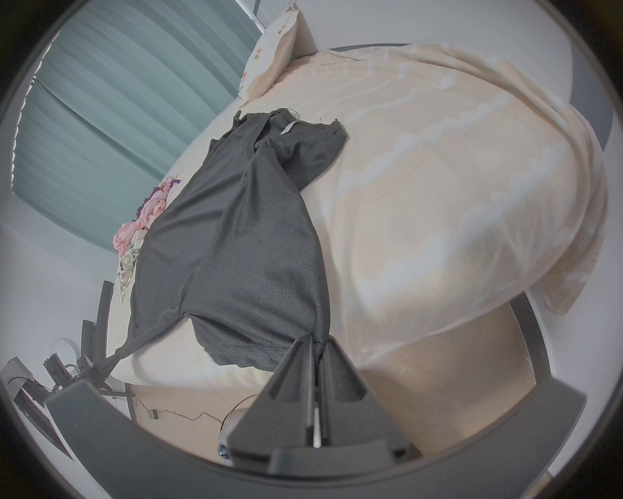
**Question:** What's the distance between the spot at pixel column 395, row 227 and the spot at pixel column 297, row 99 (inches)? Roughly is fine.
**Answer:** 14

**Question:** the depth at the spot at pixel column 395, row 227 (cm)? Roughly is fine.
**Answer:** 9

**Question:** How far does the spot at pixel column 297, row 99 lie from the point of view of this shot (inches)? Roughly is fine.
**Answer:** 11

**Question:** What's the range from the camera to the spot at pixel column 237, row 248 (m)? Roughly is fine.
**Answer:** 0.15

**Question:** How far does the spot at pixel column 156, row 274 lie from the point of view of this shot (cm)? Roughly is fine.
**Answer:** 26

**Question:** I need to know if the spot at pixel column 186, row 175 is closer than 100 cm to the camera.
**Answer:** Yes

